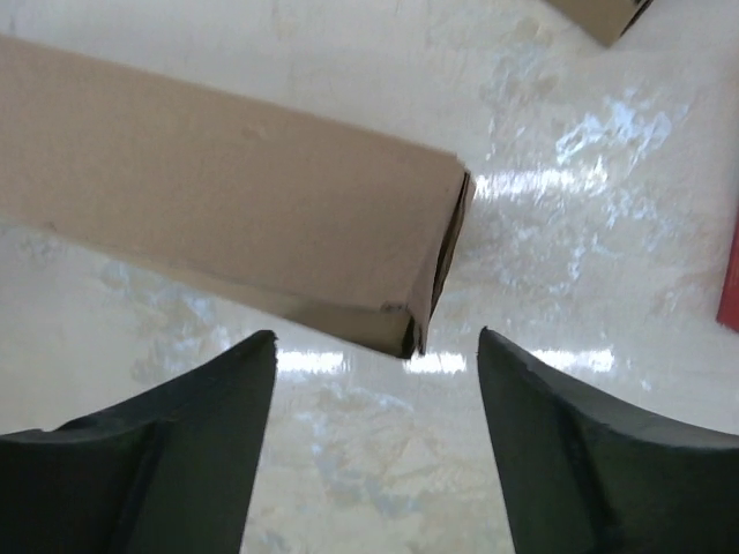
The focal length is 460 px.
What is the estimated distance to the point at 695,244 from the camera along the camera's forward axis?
11.18 inches

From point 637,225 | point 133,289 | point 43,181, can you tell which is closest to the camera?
point 43,181

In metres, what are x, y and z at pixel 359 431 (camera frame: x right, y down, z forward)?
(-0.014, 0.111, 0.343)

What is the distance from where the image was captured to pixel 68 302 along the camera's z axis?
37.8cm

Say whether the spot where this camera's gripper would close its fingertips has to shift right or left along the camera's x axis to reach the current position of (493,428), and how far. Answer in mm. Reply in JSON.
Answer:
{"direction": "right", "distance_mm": 33}

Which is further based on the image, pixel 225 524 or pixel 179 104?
pixel 179 104

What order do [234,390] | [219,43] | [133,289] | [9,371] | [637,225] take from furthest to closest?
[9,371], [133,289], [219,43], [637,225], [234,390]

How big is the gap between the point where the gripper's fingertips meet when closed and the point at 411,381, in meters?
0.19

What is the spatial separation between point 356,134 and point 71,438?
0.10 m

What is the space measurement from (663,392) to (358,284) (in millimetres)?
284

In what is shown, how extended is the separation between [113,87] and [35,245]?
31.6 cm

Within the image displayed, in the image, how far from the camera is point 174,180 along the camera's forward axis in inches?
4.83

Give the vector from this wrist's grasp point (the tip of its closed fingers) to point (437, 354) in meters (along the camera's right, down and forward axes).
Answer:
(0.043, 0.033, 0.175)

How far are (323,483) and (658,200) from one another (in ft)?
1.02

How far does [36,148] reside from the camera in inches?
5.21

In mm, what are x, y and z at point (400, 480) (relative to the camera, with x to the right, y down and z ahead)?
(16, 149, 342)

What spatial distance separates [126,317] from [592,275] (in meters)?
0.36

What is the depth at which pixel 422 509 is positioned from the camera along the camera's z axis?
0.34m

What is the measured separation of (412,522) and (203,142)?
31.9cm

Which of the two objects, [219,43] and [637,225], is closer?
[637,225]

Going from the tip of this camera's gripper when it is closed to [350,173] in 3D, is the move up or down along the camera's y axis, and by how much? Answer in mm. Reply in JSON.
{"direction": "up", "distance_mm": 47}

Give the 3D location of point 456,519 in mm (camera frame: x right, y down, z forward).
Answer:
(58, 176, 337)

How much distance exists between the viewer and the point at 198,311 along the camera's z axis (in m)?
0.36

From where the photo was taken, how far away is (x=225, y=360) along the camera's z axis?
4.40 inches

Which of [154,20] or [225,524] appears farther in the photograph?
[154,20]

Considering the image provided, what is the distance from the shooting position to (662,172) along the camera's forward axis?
283 millimetres

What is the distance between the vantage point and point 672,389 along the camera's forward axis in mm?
297
